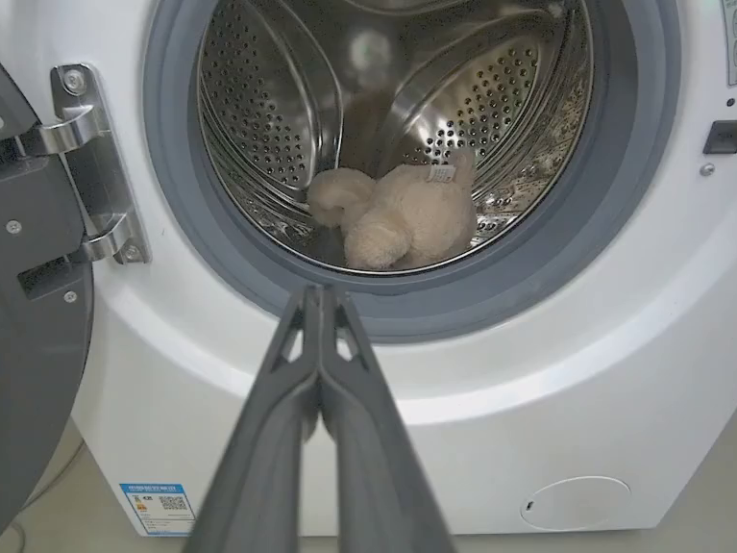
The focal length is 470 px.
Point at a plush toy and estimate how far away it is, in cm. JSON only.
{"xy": [412, 229], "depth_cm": 54.4}
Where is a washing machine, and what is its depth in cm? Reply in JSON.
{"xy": [36, 116], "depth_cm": 27.3}
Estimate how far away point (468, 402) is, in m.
0.424
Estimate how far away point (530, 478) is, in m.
0.471
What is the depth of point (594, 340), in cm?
39.1
